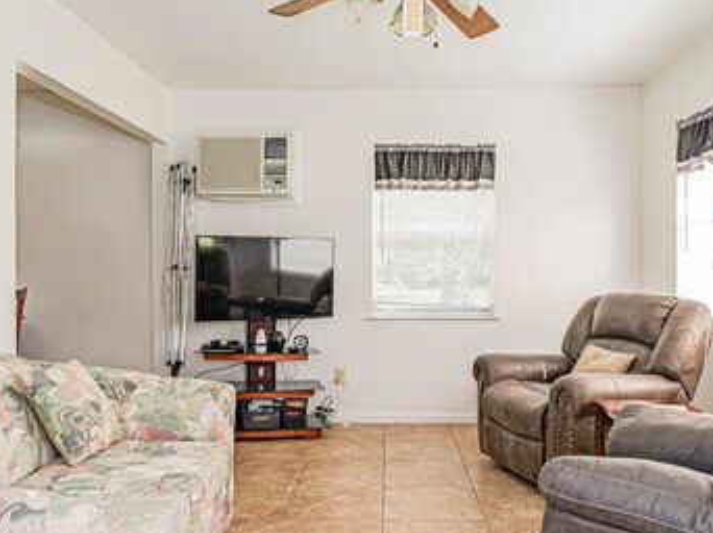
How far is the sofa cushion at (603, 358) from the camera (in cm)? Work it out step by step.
Opposite edges: (577, 358), (635, 358)
Real size ≈ 32.6 cm
Size in pixels = 635 - 577 = 58 px
Focal length ≈ 680 px
Distance = focal length · real size / size in pixels = 680 · 32.6 / 58 = 382.2 cm
